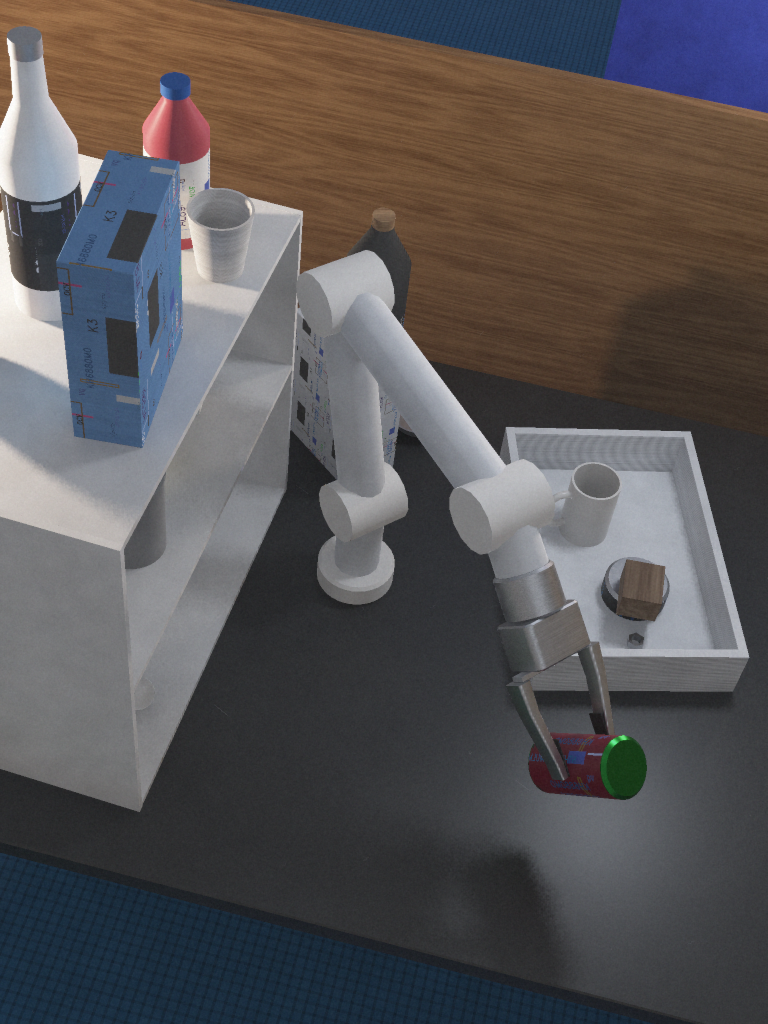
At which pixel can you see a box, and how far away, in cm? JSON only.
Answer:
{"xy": [122, 297], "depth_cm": 124.2}

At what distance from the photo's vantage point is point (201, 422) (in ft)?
5.674

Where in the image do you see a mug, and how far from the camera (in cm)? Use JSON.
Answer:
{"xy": [588, 504], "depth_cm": 190.5}

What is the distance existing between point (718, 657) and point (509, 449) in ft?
1.325

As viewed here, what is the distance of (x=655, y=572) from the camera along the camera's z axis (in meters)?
1.845

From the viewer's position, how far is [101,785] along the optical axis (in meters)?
1.635

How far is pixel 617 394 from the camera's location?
2.429 m

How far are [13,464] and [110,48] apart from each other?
3.377 feet

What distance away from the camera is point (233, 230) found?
4.868 feet

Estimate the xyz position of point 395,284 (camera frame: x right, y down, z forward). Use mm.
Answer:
(15, -302, 1941)

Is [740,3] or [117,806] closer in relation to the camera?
[117,806]

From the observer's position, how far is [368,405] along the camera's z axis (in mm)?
1683

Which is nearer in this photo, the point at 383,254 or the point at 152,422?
the point at 152,422

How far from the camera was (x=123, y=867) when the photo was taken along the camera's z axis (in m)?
1.610

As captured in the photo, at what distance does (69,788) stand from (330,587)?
41.4 centimetres

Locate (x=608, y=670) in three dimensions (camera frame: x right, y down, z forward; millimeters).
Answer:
(275, 194, 1787)

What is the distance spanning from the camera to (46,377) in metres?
1.432

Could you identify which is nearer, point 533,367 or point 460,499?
point 460,499

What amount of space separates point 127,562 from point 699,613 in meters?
0.772
